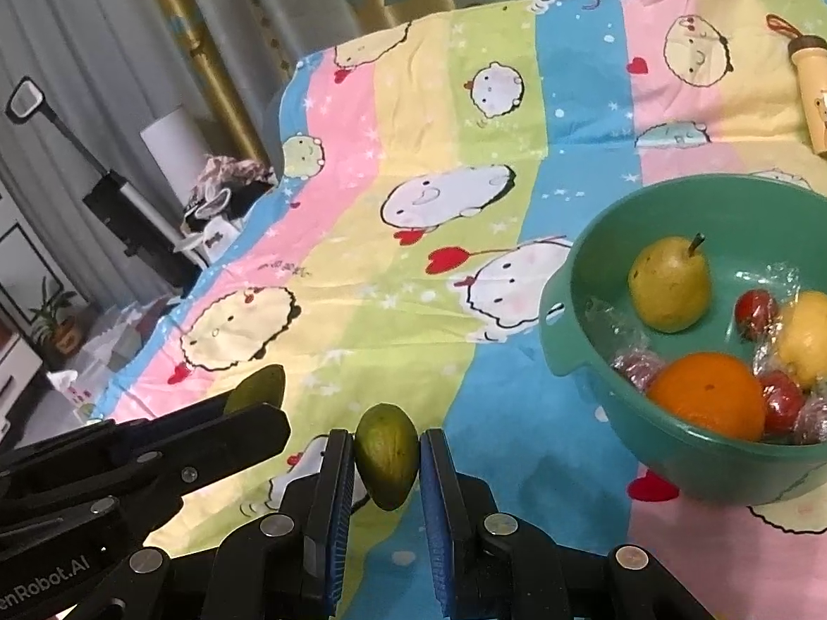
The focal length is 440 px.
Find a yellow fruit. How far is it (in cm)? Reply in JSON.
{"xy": [386, 438], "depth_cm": 11.7}
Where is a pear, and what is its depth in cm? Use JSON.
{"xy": [668, 278], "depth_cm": 20.4}
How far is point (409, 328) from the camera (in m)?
0.341
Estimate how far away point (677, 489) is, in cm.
16.7
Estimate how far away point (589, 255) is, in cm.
22.2
